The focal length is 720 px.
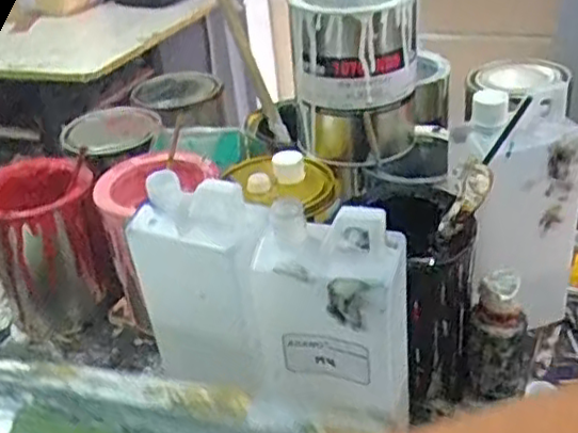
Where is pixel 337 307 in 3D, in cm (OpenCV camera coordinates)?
(3.1, 5.8, 46.2)

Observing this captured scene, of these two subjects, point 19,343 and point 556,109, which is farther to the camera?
point 19,343

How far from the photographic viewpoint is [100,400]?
1.724ft

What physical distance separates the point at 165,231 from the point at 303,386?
14.5 centimetres

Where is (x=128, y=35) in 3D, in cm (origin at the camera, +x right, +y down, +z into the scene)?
(-38.6, -43.5, 174.4)

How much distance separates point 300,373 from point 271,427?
2.41 inches

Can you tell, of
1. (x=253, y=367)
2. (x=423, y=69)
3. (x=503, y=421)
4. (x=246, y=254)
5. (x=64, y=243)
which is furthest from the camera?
(x=423, y=69)

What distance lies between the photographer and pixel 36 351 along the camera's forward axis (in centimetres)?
71.1

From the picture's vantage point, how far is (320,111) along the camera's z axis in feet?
2.030

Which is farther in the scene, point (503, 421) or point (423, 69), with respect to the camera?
point (423, 69)

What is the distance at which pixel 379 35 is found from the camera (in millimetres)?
572

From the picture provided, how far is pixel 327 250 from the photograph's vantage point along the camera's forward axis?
18.42 inches

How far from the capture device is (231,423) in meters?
0.464

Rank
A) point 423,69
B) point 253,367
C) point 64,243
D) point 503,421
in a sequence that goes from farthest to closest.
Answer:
point 423,69
point 64,243
point 253,367
point 503,421

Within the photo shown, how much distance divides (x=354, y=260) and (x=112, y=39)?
1.434m

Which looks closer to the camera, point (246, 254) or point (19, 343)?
point (246, 254)

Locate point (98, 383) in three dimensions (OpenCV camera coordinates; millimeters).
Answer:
(-141, 124, 540)

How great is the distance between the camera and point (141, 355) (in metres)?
0.685

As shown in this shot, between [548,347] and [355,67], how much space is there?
0.305 metres

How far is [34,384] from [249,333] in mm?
178

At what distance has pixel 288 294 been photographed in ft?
1.538

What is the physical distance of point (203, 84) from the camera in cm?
86.1

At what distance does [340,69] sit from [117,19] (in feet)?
4.352
